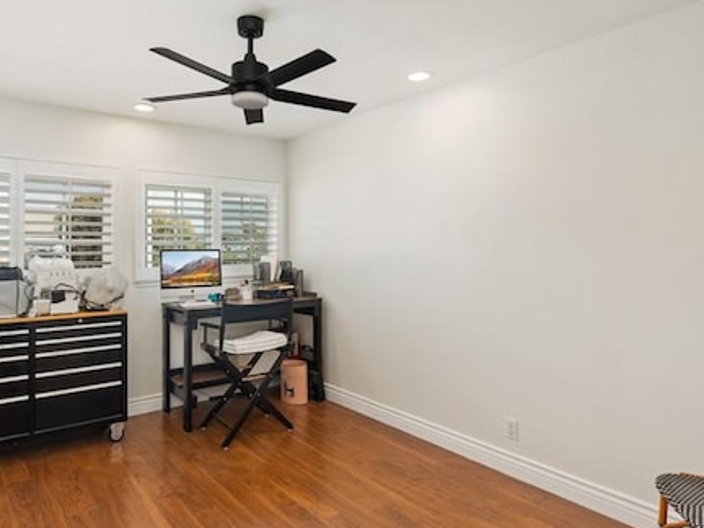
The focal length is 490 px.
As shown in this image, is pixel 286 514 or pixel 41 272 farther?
pixel 41 272

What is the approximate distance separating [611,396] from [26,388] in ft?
10.8

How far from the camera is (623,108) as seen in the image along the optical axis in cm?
244

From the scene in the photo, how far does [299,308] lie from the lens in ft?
13.8

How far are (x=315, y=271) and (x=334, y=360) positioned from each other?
2.68 feet

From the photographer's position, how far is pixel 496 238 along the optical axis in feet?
9.80

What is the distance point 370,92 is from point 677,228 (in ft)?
6.44

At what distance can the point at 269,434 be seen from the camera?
11.2ft

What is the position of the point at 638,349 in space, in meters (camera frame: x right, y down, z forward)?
(1.35, 0.40, 2.42)

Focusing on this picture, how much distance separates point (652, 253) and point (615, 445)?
958mm

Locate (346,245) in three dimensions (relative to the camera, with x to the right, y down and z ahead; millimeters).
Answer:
(-61, -159, 4069)

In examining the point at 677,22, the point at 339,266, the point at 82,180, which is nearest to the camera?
the point at 677,22

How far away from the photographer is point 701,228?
2.22 metres

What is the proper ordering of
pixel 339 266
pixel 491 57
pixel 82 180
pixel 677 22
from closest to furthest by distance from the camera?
pixel 677 22, pixel 491 57, pixel 82 180, pixel 339 266

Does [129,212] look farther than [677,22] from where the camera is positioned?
Yes

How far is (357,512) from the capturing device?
244cm

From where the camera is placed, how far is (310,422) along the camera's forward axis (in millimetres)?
3674

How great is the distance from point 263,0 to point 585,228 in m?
1.92

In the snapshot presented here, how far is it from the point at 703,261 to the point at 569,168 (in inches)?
29.4

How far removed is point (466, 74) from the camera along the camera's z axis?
9.97ft

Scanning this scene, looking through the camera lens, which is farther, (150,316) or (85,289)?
(150,316)

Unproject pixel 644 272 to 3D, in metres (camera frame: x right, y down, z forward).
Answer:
(1.36, 0.04, 2.39)

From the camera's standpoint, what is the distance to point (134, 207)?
374 cm
